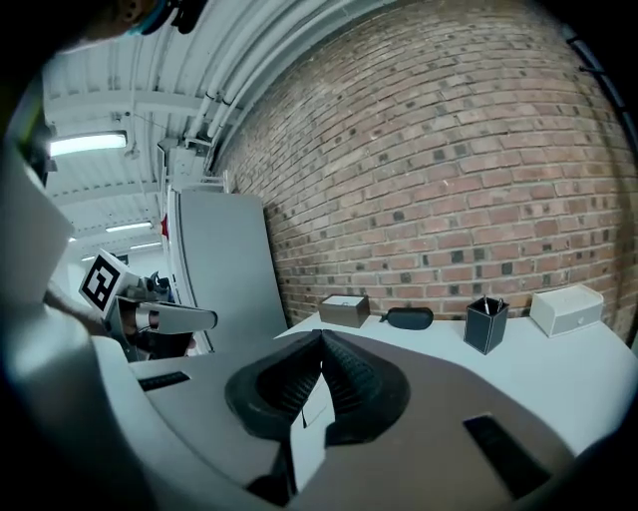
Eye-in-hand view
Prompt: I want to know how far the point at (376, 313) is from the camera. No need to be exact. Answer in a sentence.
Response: The range from the camera to the point at (376, 313) is 63 cm.

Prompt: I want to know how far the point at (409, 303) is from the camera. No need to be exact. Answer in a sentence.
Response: The range from the camera to the point at (409, 303) is 53 cm.

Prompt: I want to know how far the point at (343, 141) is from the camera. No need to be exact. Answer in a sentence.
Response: The range from the camera to the point at (343, 141) is 58 cm.

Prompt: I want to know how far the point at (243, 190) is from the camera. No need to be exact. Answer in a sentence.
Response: The range from the camera to the point at (243, 190) is 119 cm.

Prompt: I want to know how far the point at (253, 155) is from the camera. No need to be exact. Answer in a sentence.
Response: The range from the camera to the point at (253, 155) is 103 cm.

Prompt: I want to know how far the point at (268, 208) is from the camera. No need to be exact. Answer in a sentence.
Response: The range from the camera to the point at (268, 208) is 99 cm.

